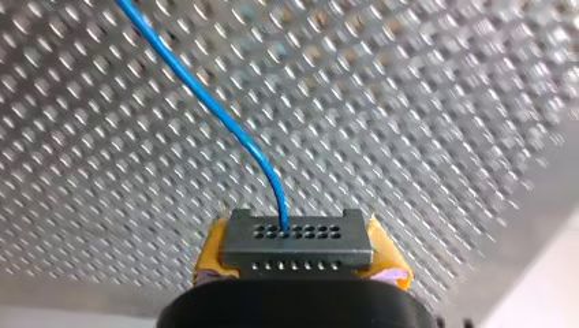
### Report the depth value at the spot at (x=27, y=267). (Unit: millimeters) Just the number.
385

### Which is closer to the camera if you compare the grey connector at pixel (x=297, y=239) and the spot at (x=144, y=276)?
grey connector at pixel (x=297, y=239)

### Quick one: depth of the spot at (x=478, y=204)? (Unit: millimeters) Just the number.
305

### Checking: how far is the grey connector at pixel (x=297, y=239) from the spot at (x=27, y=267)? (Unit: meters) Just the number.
0.365

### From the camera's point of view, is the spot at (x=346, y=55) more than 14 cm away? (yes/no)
Yes

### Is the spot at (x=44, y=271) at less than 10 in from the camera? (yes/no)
No

